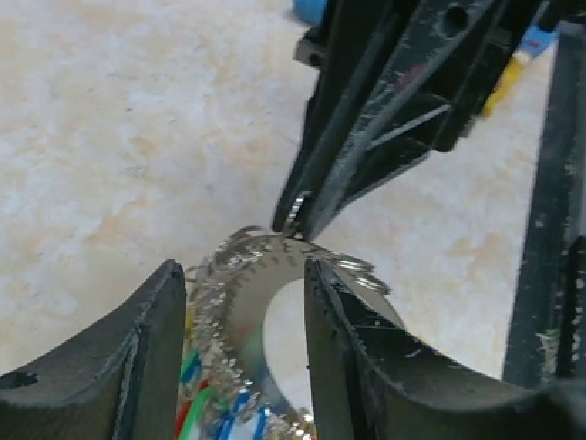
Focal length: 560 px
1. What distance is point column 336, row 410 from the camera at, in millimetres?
96 millimetres, roughly.
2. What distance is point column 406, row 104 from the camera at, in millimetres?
198 millimetres, roughly.
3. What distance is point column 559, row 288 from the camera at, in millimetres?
428 millimetres, roughly.
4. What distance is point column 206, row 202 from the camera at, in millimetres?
374 millimetres, roughly.
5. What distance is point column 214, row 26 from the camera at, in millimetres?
500 millimetres, roughly.
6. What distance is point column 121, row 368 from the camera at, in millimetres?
79 millimetres, roughly.
